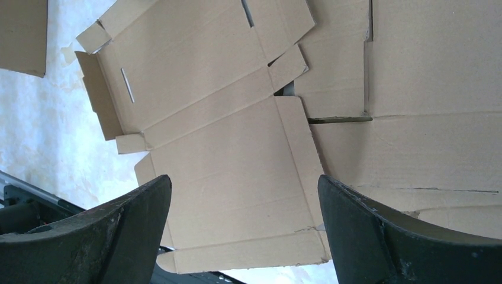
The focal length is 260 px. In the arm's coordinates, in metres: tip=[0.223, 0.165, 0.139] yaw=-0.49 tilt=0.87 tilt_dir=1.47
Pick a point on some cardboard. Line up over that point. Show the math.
Cardboard: at (23, 13)
Where the gripper would land: (293, 156)
Gap right in the image ≈ -0.393 m
Gap up in the image ≈ 0.187 m
Image right, in the arm's axes = (cos(yaw), sin(yaw)) = (cos(-0.49), sin(-0.49)) = (0.882, -0.471)
Image up, in the arm's axes = (-sin(yaw), cos(yaw)) = (0.471, 0.882)
Move = gap right × image right + gap up × image up = -0.393 × (0.882, -0.471) + 0.187 × (0.471, 0.882) = (-0.259, 0.350) m
New position = tip + move = (0.223, 0.165) + (-0.259, 0.350) = (-0.036, 0.515) m
Length of the move = √((-0.259)² + 0.350²) = 0.435 m
Lined up before the move (within 0.02 m)? 0.435 ≥ 0.02, so no
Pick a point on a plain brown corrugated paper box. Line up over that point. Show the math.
Plain brown corrugated paper box: at (196, 112)
Where the gripper would land: (293, 156)
Gap right in the image ≈ -0.122 m
Gap up in the image ≈ 0.044 m
Image right, in the arm's axes = (cos(yaw), sin(yaw)) = (cos(-0.49), sin(-0.49)) = (0.882, -0.471)
Image up, in the arm's axes = (-sin(yaw), cos(yaw)) = (0.471, 0.882)
Move = gap right × image right + gap up × image up = -0.122 × (0.882, -0.471) + 0.044 × (0.471, 0.882) = (-0.087, 0.096) m
New position = tip + move = (0.223, 0.165) + (-0.087, 0.096) = (0.136, 0.261) m
Length of the move = √((-0.087)² + 0.096²) = 0.130 m
Lined up before the move (within 0.02 m)? 0.130 ≥ 0.02, so no
